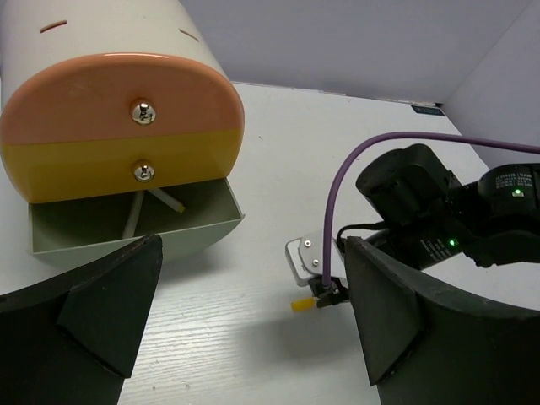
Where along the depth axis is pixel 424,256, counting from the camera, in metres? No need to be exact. ~0.32 m
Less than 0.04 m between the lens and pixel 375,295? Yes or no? no
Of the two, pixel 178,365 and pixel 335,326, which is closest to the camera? pixel 178,365
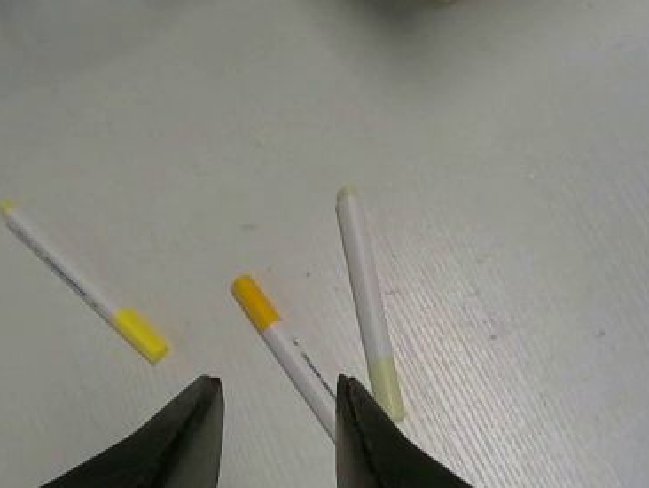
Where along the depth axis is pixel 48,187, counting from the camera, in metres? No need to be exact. ~0.38 m
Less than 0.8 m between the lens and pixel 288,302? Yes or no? yes
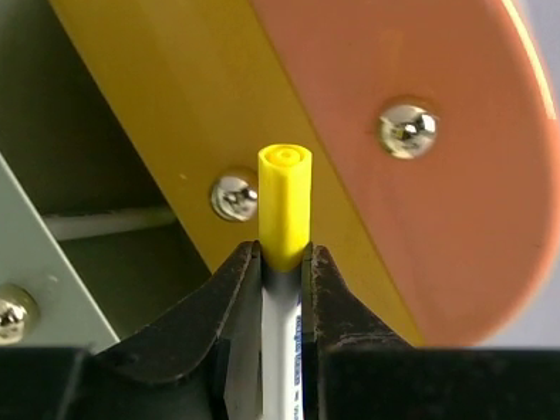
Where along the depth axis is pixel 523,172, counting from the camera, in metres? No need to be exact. ~0.19 m
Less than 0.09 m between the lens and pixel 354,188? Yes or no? no
